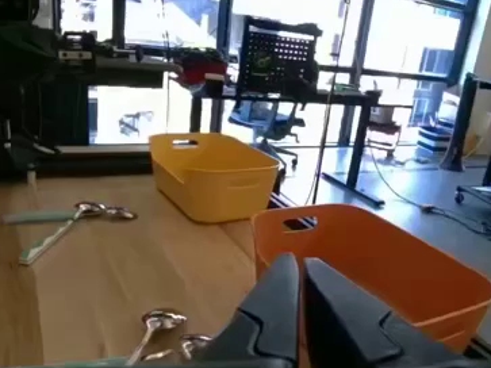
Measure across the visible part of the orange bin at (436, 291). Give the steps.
Real size: about 21.3 cm
Edge pixels: (253, 221), (486, 309)
Size in the image = sqrt((486 - 253)^2 + (309 - 221)^2) = 249 px
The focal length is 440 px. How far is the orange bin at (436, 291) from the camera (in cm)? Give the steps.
Depth = focal length * real size / size in the image = 440 * 21.3 / 249 = 37.6 cm
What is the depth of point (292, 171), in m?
3.80
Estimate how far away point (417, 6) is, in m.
4.63
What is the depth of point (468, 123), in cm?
445.8
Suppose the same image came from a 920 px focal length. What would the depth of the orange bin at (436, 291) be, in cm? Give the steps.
Depth = focal length * real size / size in the image = 920 * 21.3 / 249 = 78.7 cm
